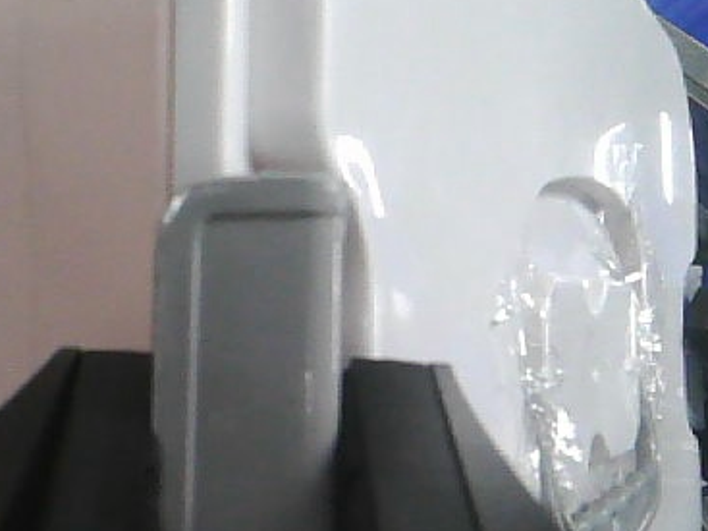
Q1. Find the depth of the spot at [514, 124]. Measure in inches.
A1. 7.4

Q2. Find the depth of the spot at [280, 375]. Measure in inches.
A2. 3.9

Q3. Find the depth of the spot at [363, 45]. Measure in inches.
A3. 5.2

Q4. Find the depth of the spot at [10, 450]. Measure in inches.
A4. 3.4

